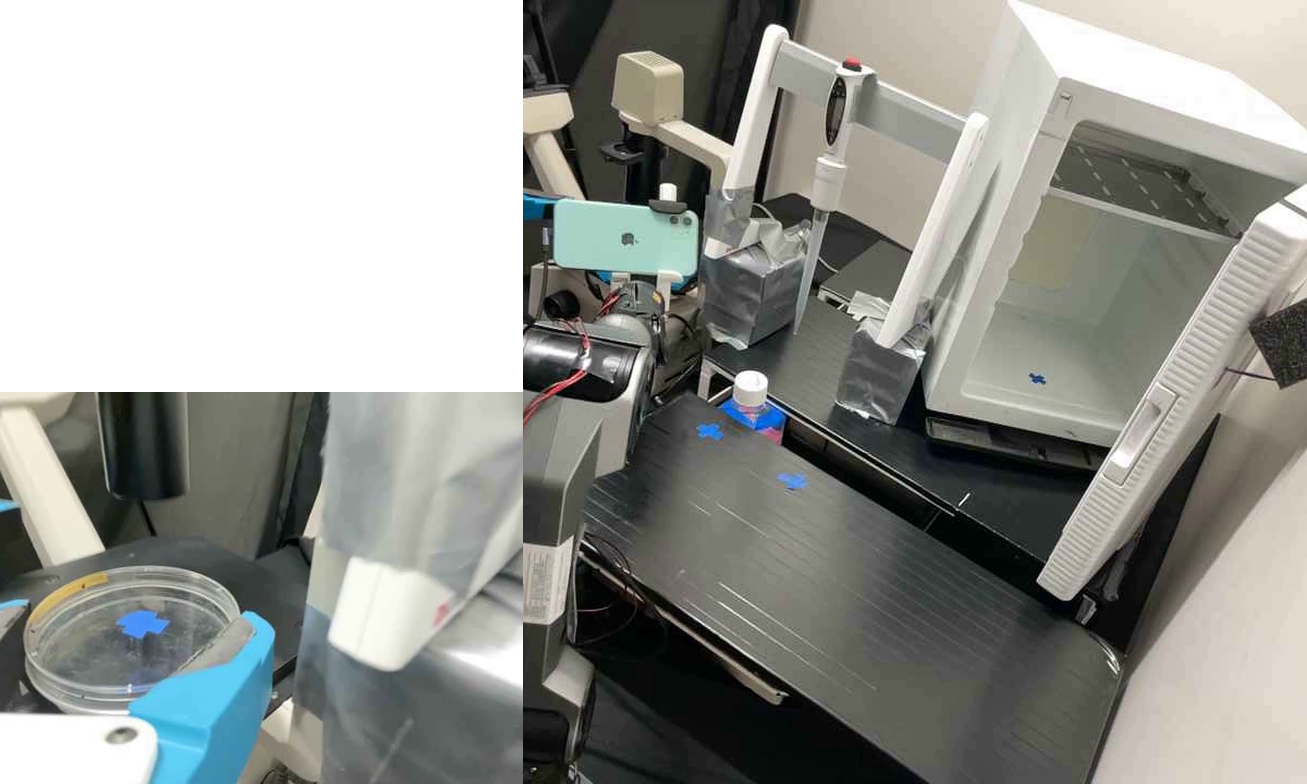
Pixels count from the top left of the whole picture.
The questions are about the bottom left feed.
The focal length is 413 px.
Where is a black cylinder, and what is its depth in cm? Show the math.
Position in the image: (144, 431)
Opposite edges: (100, 428), (187, 426)
Size in the image = √((187 - 100)² + (428 - 426)²) = 87 px
True size ≈ 4.4 cm
Depth = focal length · true size / size in the image = 413 · 4.4 / 87 = 20.9 cm
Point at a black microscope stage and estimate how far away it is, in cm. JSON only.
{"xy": [232, 557], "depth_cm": 34.1}
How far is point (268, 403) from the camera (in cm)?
102.1
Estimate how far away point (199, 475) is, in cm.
103.9
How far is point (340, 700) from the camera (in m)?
0.14
